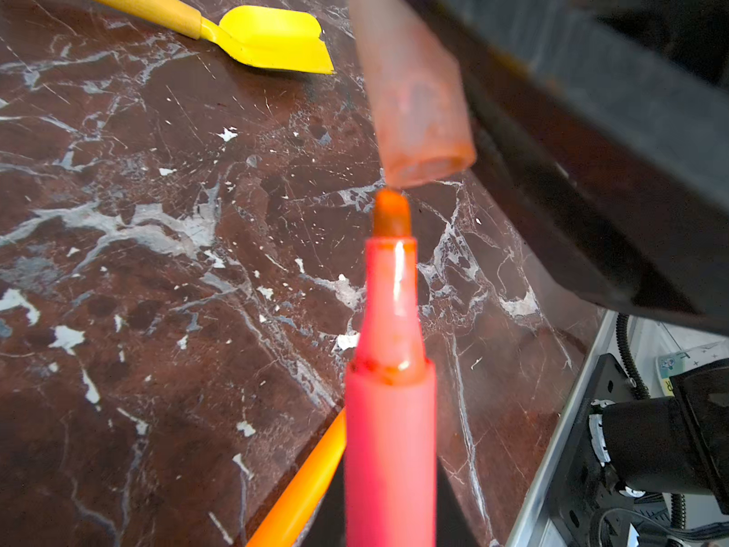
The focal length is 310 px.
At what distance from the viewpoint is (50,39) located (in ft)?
0.631

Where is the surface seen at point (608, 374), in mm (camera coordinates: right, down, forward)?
(257, 99, 300)

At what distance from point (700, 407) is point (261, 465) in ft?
0.904

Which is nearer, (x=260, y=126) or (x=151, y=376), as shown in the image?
(x=151, y=376)

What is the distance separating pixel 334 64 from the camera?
31.8cm

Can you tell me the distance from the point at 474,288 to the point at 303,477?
7.81 inches

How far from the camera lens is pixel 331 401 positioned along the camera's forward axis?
17.7 cm

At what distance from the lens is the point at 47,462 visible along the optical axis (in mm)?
124

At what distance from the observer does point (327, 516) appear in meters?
0.065

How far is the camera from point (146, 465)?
13.5 cm

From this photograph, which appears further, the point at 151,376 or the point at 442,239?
the point at 442,239

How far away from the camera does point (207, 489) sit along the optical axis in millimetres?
139

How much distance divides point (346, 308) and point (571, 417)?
22.9 centimetres

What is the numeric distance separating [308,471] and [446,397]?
0.348 ft

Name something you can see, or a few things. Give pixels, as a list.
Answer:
- cap [413,108]

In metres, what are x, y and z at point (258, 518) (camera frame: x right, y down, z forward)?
(-0.047, 0.102, 0.142)

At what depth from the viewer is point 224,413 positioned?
153 millimetres

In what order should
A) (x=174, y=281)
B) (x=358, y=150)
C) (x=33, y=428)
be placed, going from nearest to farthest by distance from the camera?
(x=33, y=428), (x=174, y=281), (x=358, y=150)
